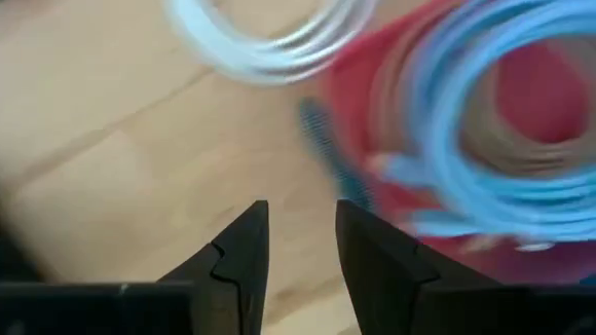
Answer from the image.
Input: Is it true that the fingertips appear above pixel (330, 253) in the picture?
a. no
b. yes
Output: b.
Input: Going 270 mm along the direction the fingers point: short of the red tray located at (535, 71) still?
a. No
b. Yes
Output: a.
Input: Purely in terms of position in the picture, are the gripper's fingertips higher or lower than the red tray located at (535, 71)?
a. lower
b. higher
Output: a.
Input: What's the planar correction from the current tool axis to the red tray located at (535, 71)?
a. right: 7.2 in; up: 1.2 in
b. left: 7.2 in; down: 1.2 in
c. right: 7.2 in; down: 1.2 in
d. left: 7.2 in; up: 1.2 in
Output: a.
